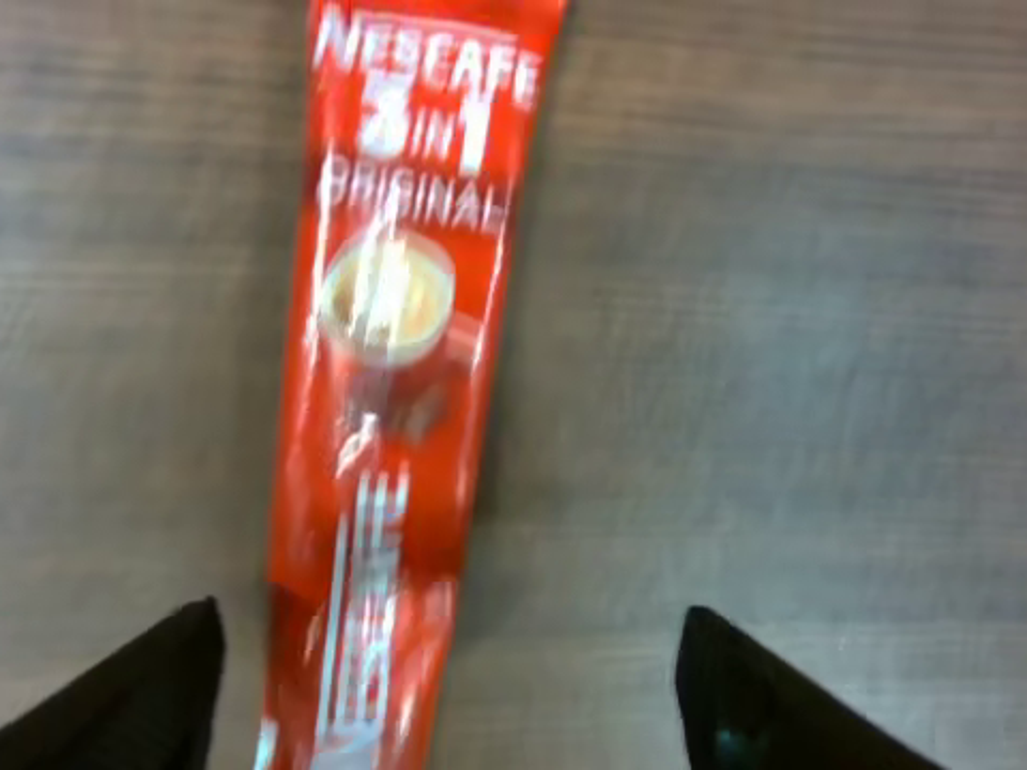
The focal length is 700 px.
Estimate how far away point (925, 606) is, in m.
0.132
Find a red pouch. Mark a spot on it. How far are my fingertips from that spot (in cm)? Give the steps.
Where the fingertips would meet: pixel (447, 637), depth ~ 9.5 cm
Red pouch: pixel (428, 65), depth ~ 9.2 cm
Ahead = object depth - fingertip depth = 9.2 - 9.5 = -0.3 cm
Right of the fingertips ~ -0.3 cm
Down from the fingertips ~ -7.7 cm
Straight-line distance = sqrt(ahead**2 + right**2 + down**2) = sqrt((-0.3)**2 + (-0.3)**2 + (-7.7)**2) = 7.7 cm
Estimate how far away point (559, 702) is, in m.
0.123
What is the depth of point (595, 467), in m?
0.116
